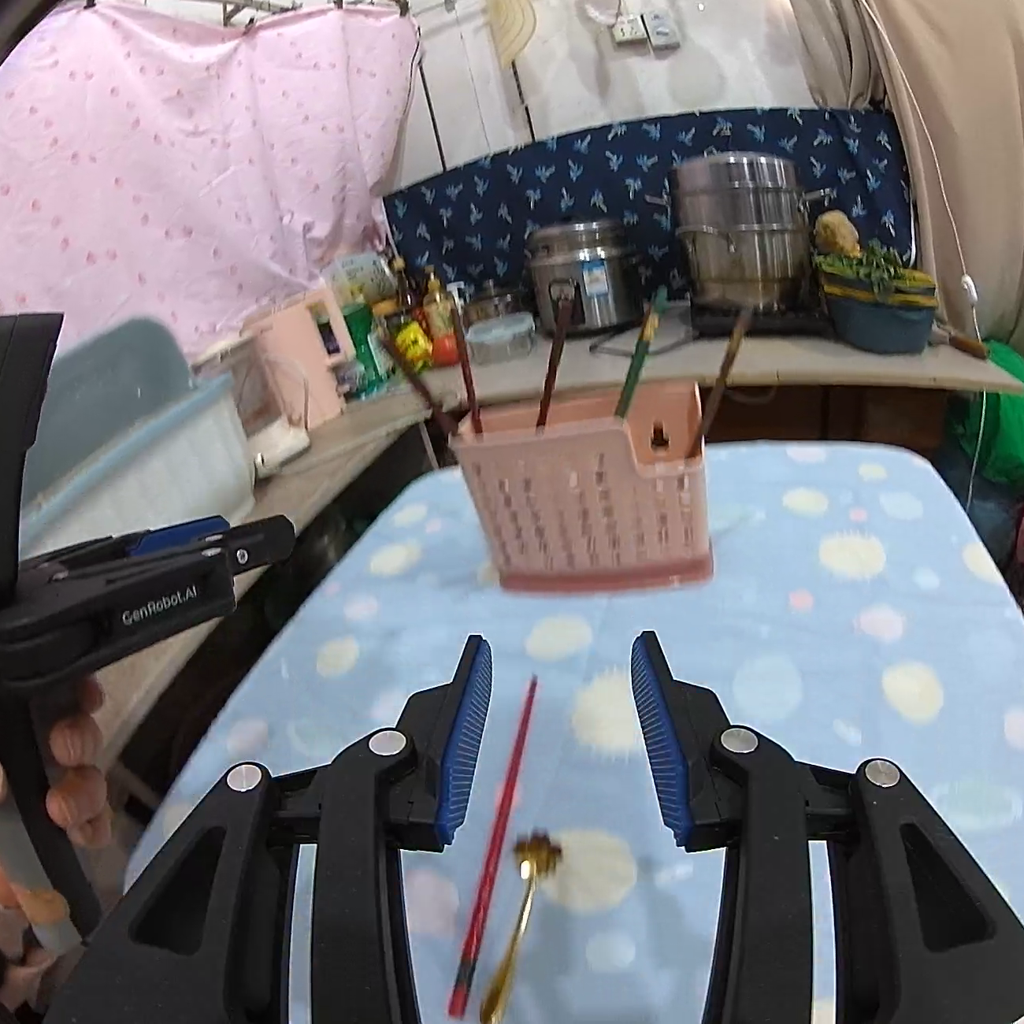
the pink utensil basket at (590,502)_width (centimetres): 17.8
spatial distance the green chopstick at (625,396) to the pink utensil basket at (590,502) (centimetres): 8.3
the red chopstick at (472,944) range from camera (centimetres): 18.2
